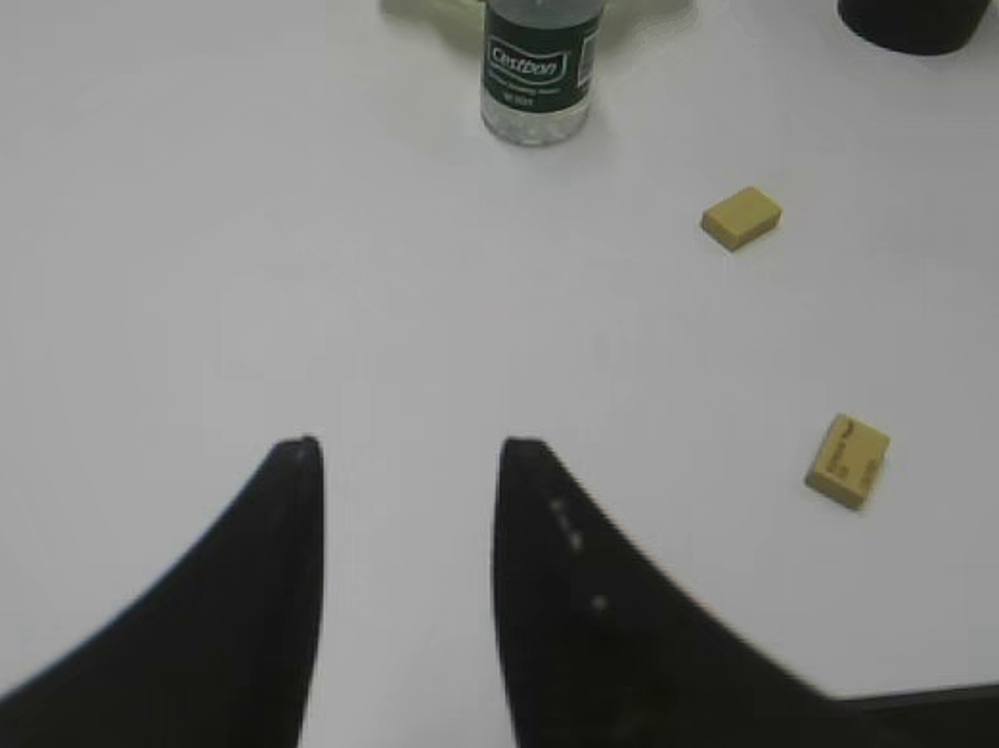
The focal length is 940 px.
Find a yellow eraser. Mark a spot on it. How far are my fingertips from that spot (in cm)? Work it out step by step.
Where the fingertips would meet: pixel (404, 501), depth ≈ 12.0 cm
Yellow eraser: pixel (843, 471), depth ≈ 36.4 cm
Ahead = object depth − fingertip depth = 36.4 − 12.0 = 24.4 cm
Right of the fingertips ≈ 17.3 cm
Down from the fingertips ≈ 5.2 cm
Total distance = √(ahead² + right² + down²) = √(24.4² + 17.3² + 5.2²) = 30.4 cm
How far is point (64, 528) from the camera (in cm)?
36.7
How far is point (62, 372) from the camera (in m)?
0.416
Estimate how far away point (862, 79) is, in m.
0.540
